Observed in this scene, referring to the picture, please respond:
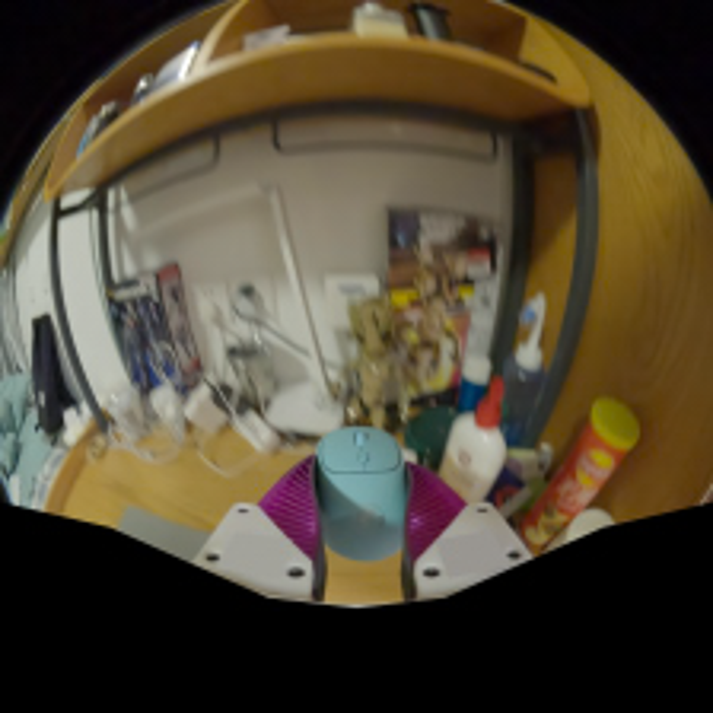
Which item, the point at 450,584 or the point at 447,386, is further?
the point at 447,386

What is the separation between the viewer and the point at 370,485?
127 millimetres

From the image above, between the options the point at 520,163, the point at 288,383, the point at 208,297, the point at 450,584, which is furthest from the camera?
the point at 288,383

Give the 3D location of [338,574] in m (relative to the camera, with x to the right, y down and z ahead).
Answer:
(-0.022, 0.262, 0.255)

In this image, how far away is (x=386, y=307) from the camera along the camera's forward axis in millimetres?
389

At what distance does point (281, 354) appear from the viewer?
0.555m

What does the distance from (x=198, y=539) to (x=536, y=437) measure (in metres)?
0.544

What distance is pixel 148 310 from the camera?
428 millimetres

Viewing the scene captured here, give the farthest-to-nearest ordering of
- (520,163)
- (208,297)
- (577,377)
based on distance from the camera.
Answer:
(208,297), (520,163), (577,377)

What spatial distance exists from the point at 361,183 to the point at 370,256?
13.2 centimetres

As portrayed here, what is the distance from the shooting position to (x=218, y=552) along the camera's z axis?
6.5 centimetres

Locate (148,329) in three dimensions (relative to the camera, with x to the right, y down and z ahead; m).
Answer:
(-0.427, -0.053, 0.447)

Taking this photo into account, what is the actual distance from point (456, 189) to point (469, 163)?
60mm

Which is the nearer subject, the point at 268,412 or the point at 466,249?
the point at 466,249

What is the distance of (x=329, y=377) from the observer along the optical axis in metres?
0.534

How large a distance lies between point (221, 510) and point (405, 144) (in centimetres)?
57.1

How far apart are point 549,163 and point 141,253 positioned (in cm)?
81.4

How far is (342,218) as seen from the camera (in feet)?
1.418

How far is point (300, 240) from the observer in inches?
17.77

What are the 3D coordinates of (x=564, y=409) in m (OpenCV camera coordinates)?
(0.316, 0.081, 0.329)

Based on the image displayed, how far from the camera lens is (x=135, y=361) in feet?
1.593

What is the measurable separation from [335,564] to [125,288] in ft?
2.010

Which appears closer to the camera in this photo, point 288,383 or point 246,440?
point 246,440
